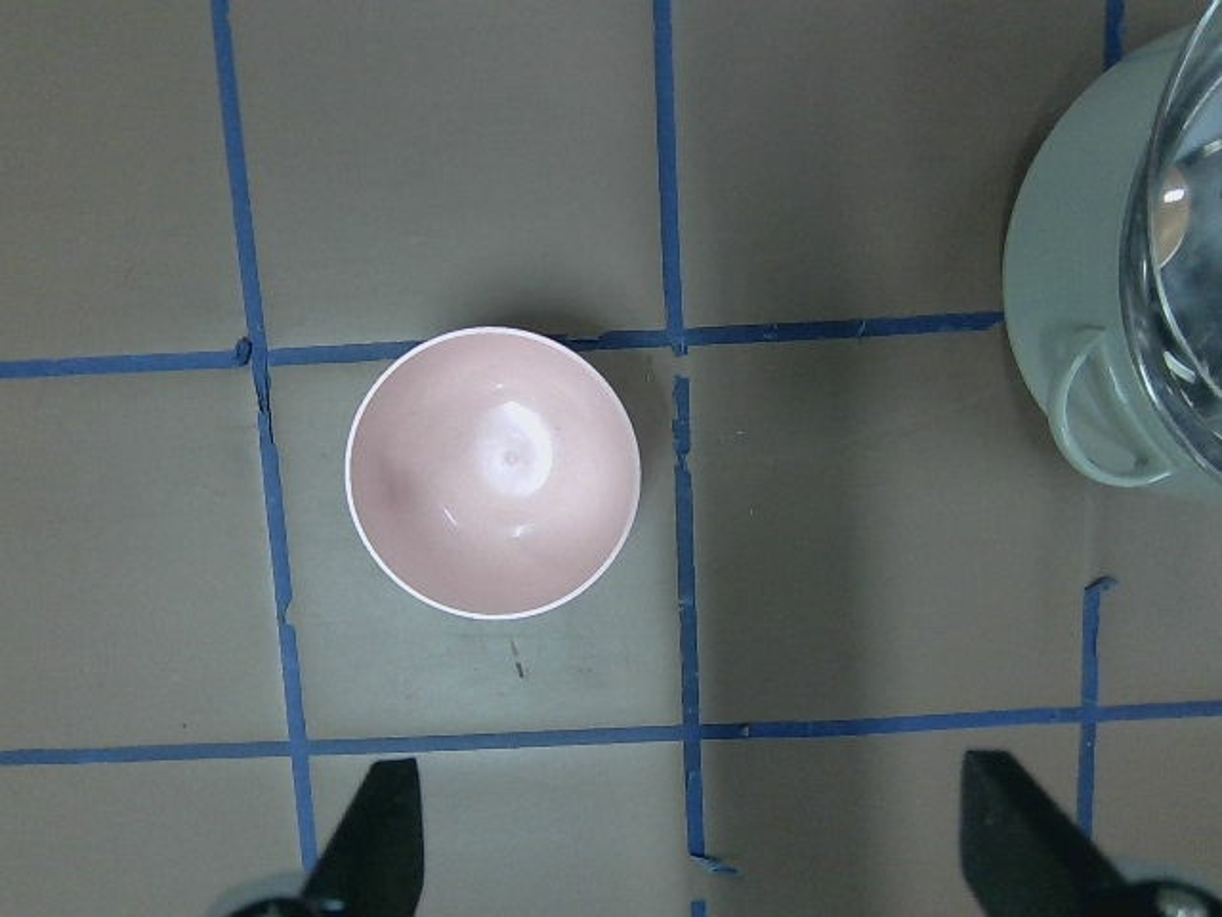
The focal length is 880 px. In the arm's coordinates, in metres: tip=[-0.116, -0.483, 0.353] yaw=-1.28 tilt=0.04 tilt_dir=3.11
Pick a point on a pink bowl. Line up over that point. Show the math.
Pink bowl: pixel (493, 459)
Spot straight below the gripper: (644, 475)
Gap right in the picture ≈ -0.086 m
Gap up in the picture ≈ 0.011 m
Picture right, in the arm's axes = (cos(yaw), sin(yaw)) = (cos(-1.28), sin(-1.28)) = (0.287, -0.958)
Picture up, in the arm's axes = (-sin(yaw), cos(yaw)) = (0.958, 0.287)
Move = gap right · picture right + gap up · picture up = -0.086 · (0.287, -0.958) + 0.011 · (0.958, 0.287) = (-0.014, 0.086) m
Goal = tip + move = (-0.116, -0.483) + (-0.014, 0.086) = (-0.130, -0.397) m
Length of the move = √((-0.014)² + 0.086²) = 0.087 m
Lined up to begin with (within 0.02 m)? 0.087 ≥ 0.02, so no
